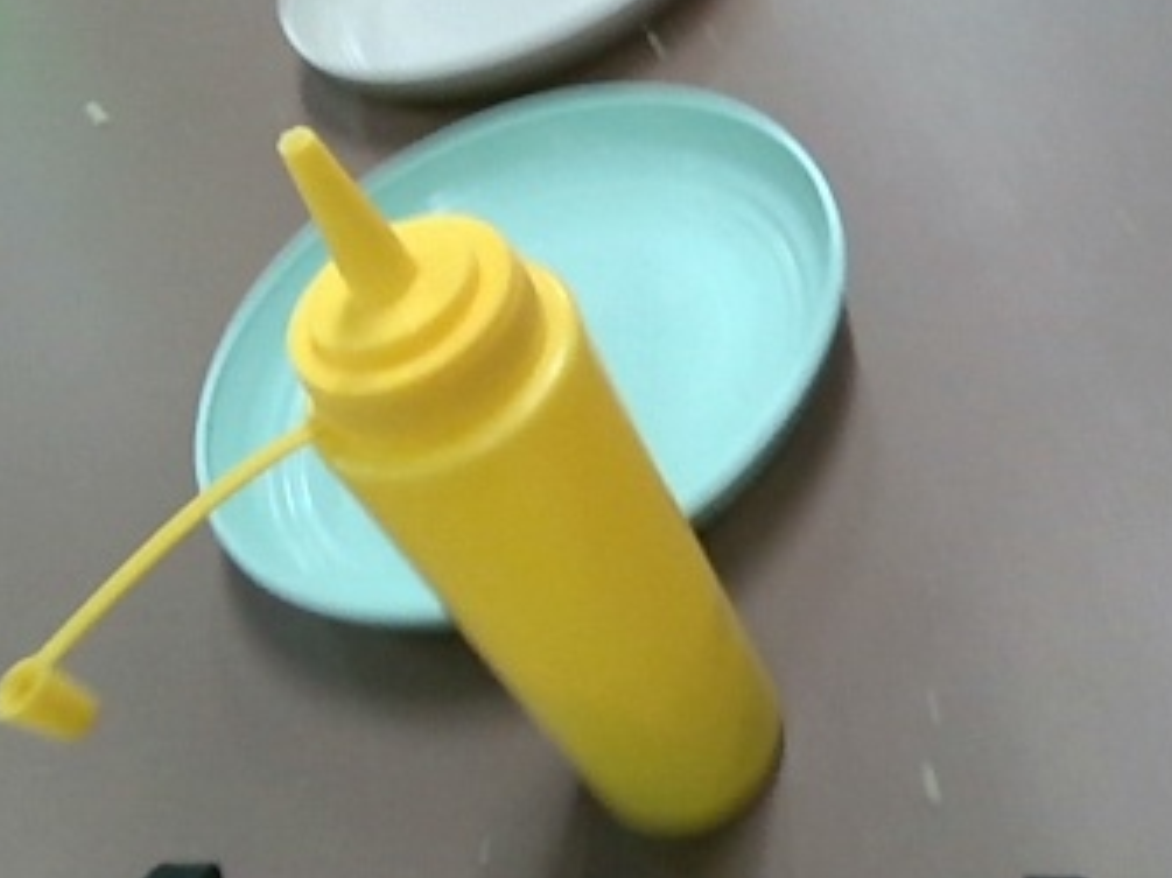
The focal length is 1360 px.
Input: If you measured from the camera, would the mint-green plate @ 690,222 or the yellow squeeze bottle @ 474,421 be closer?
Output: Depth-wise, of the mint-green plate @ 690,222 and the yellow squeeze bottle @ 474,421, the nearer is the yellow squeeze bottle.
Input: Estimate the yellow squeeze bottle @ 474,421's real width, not how big it looks in the image.
Output: The width across the yellow squeeze bottle @ 474,421 works out to 43 mm.
